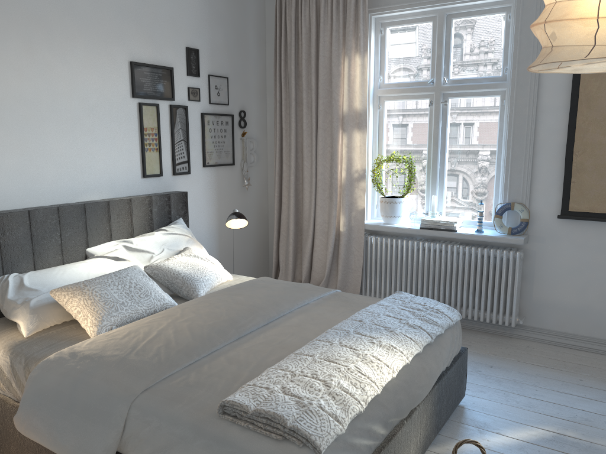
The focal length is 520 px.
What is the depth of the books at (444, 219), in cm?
393.3
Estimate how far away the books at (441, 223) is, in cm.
393.9
